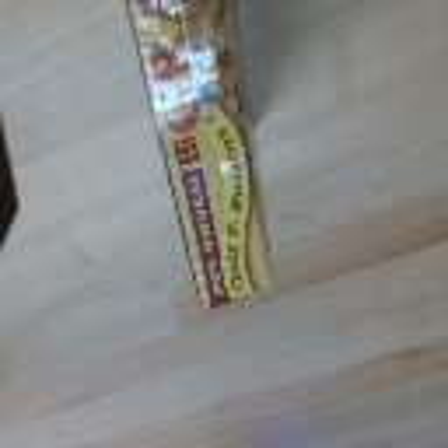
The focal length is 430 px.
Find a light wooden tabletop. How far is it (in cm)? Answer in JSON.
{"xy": [358, 159], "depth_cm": 31.6}
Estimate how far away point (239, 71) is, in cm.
19.1
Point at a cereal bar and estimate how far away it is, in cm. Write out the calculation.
Position in the image: (215, 166)
Endpoints: (165, 155), (246, 136)
Span in the image = sqrt((246 - 165)^2 + (155 - 136)^2) = 83 px
Real span ≈ 3.4 cm
Distance from the camera = focal length * real span / span in the image = 430 * 3.4 / 83 = 17.6 cm
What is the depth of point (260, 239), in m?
0.193
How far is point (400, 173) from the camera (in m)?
0.320
